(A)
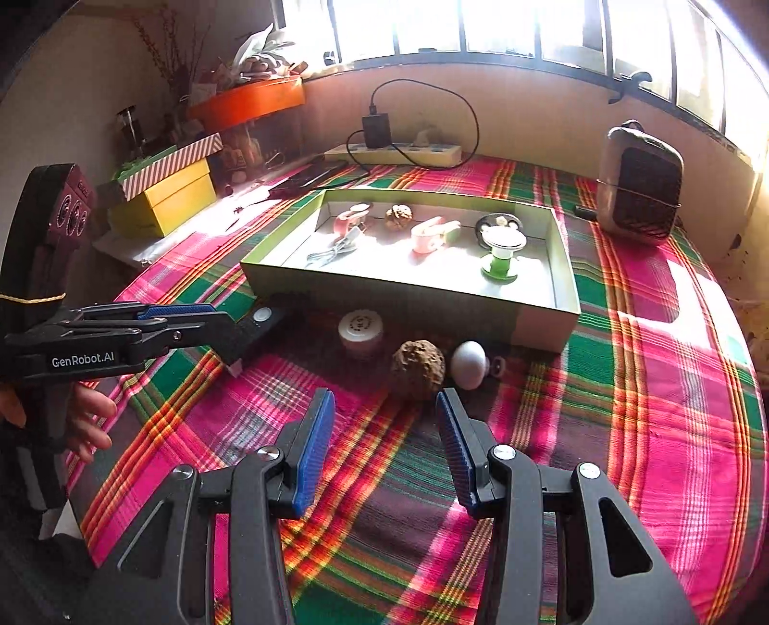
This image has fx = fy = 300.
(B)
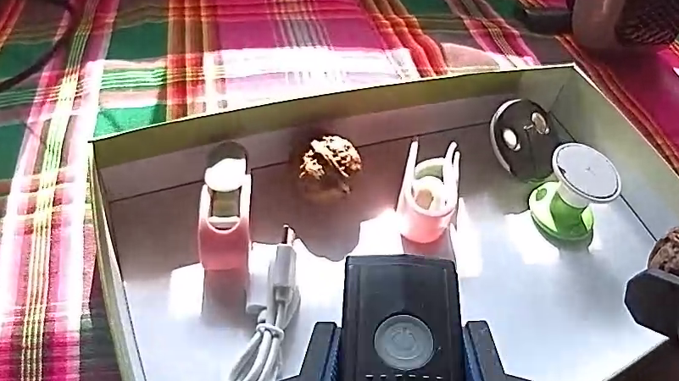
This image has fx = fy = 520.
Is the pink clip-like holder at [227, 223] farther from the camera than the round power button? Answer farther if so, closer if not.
farther

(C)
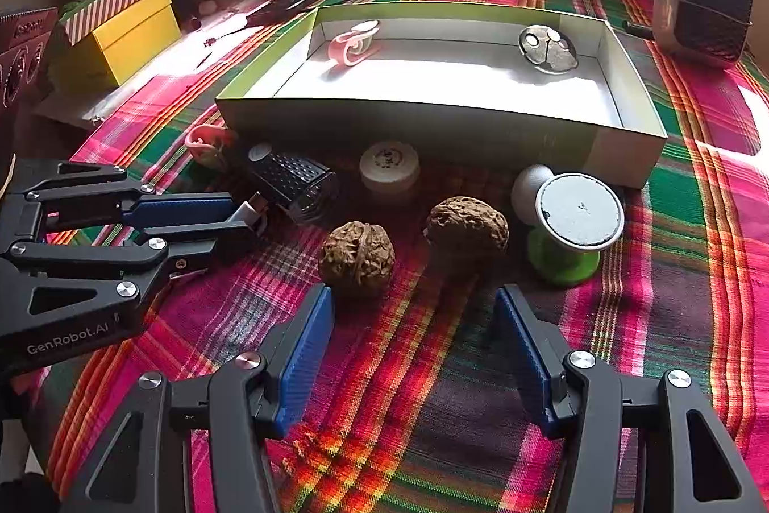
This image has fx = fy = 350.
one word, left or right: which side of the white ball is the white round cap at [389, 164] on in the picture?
left

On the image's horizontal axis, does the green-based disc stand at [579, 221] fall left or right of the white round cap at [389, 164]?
right

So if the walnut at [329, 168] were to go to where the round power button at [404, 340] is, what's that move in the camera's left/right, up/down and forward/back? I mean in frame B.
right by 2.8 cm, down by 4.4 cm, back by 8.9 cm

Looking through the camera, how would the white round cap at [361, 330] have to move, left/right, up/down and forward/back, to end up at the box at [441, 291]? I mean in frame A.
right by 4.6 cm, up by 2.2 cm, back by 0.9 cm

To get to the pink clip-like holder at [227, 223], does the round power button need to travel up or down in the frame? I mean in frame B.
up

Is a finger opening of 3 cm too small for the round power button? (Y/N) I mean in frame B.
N

